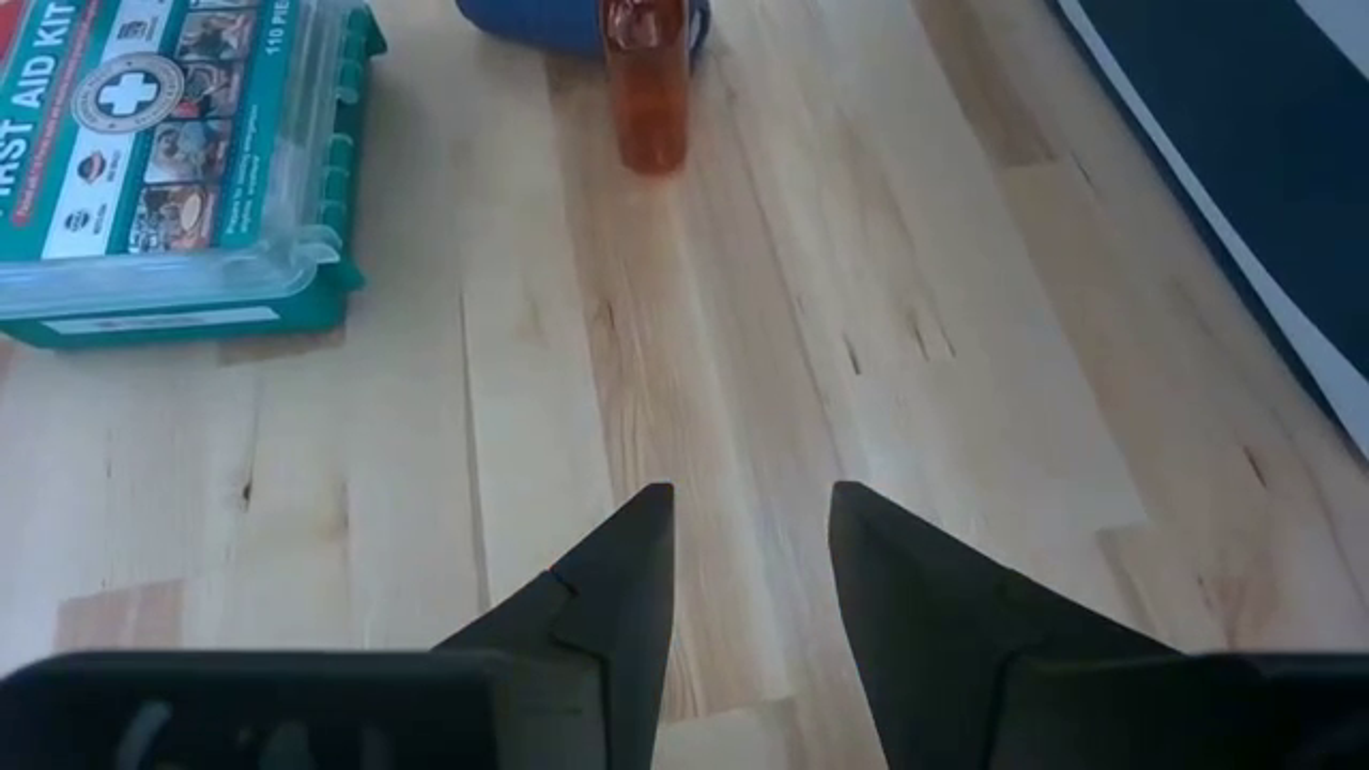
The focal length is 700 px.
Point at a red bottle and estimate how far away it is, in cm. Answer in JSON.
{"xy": [657, 65], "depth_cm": 23.9}
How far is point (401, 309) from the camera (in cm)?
26.2
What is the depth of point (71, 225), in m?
0.217
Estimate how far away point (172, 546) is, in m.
0.226
